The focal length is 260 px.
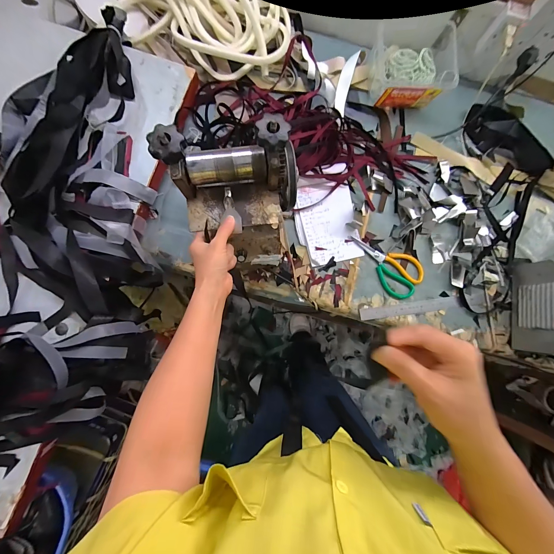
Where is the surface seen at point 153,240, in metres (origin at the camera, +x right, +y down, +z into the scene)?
(-0.287, -0.086, 0.612)

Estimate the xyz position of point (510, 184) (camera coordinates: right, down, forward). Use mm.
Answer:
(608, -240, 685)

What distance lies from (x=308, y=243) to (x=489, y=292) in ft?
1.52

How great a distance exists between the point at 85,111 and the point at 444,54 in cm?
84.9

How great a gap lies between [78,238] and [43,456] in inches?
16.58

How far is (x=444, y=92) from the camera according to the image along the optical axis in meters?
0.65

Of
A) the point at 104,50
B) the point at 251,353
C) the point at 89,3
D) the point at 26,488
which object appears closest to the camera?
the point at 26,488

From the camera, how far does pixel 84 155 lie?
57.3 centimetres

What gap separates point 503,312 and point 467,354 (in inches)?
22.70

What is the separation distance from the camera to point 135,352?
577 millimetres

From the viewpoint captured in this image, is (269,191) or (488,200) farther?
(488,200)

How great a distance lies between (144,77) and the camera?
611mm

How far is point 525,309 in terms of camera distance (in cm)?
60.8

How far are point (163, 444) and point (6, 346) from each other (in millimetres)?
442

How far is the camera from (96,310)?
50.7 centimetres

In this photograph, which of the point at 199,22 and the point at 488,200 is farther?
the point at 488,200

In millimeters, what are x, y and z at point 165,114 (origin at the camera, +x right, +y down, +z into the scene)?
(-255, -370, 599)

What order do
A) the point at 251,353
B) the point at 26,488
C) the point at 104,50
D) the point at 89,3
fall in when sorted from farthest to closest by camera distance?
the point at 251,353 → the point at 89,3 → the point at 104,50 → the point at 26,488

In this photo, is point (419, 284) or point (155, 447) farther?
point (419, 284)

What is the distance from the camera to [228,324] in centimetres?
129.2

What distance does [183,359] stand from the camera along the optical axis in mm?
318

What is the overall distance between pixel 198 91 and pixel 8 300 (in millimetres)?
617

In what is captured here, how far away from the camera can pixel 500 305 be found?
24.90 inches
